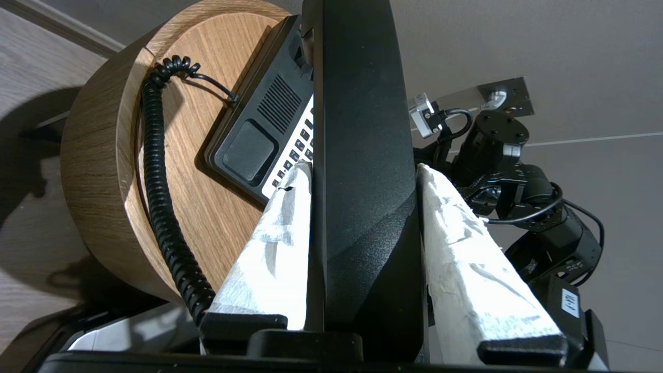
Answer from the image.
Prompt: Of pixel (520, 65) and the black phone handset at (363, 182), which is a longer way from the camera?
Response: pixel (520, 65)

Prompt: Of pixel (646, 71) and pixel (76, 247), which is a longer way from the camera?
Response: pixel (76, 247)

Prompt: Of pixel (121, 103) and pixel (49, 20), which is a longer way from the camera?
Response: pixel (49, 20)

